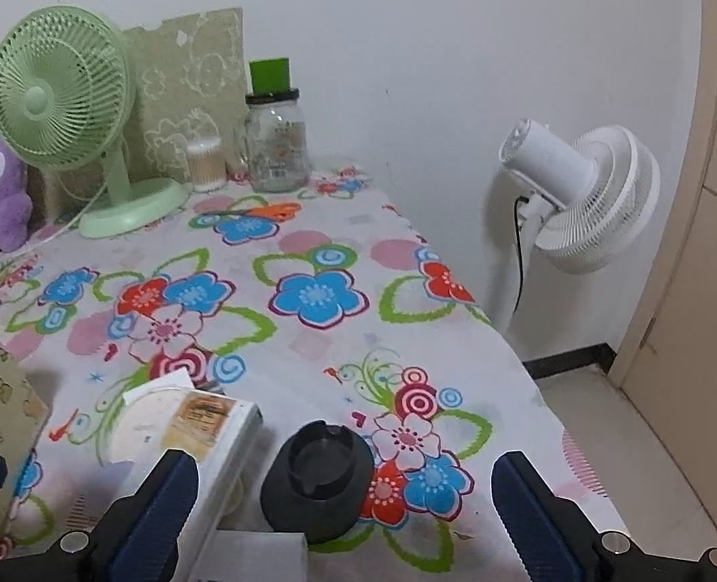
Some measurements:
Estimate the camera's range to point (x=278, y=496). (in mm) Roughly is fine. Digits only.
190
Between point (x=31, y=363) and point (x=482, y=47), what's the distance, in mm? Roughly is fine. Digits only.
789
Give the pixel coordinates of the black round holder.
(x=317, y=481)
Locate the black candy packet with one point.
No black candy packet in view.
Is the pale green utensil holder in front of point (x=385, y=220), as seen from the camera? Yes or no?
Not in the image.
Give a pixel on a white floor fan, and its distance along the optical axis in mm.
(x=582, y=192), 601 mm
